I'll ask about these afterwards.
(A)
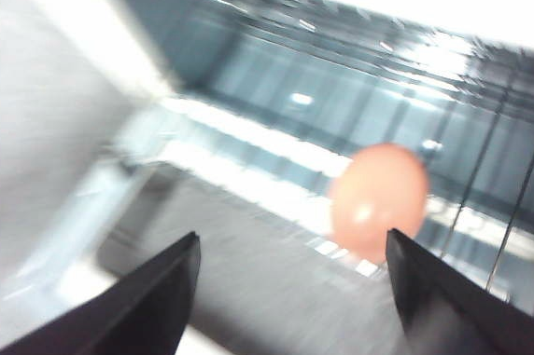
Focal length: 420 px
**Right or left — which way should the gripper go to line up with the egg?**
right

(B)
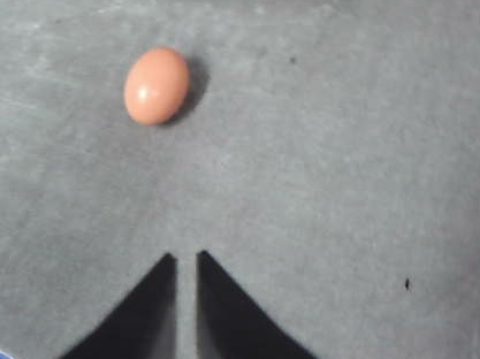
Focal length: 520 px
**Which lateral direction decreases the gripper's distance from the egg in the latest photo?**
left

